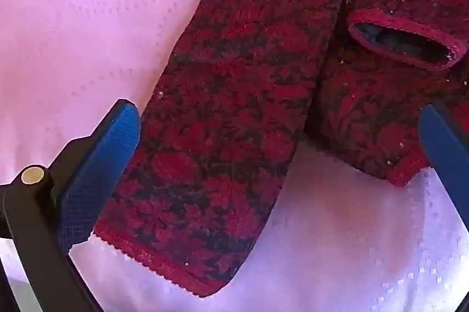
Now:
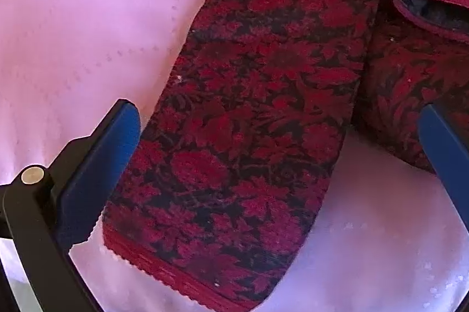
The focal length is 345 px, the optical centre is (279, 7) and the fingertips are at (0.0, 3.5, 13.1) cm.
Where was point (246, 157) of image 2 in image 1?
[215, 157]
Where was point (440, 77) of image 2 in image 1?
[380, 93]
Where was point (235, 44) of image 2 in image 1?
[209, 66]
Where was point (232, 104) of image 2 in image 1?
[205, 115]
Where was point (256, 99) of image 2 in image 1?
[224, 111]
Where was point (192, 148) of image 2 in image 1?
[170, 151]
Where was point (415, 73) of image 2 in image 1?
[359, 90]
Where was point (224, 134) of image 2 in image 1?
[197, 139]
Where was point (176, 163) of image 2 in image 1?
[156, 162]
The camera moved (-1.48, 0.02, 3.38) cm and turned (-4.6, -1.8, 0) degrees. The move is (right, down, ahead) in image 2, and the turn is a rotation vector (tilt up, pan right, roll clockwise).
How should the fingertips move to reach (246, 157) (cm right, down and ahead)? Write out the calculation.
Same point in image 1: (215, 157)
Lens distortion: too large to triangulate
Depth: about 14.6 cm
Right of the camera: about -1.5 cm
Down from the camera: about 6.8 cm
Offset = (right, down, depth) - fingertips = (-1.5, 6.8, 14.6) - (0.0, 3.5, 13.1) = (-1.5, 3.3, 1.5) cm
Is that point where the fingertips would close? no
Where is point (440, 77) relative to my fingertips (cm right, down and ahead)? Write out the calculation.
Same point in image 1: (380, 93)
Lens distortion: too large to triangulate
Depth: about 14.7 cm
Right of the camera: about 7.5 cm
Down from the camera: about 3.3 cm
Offset = (right, down, depth) - fingertips = (7.5, 3.3, 14.7) - (0.0, 3.5, 13.1) = (7.5, -0.2, 1.6) cm
Is that point where the fingertips would close? no
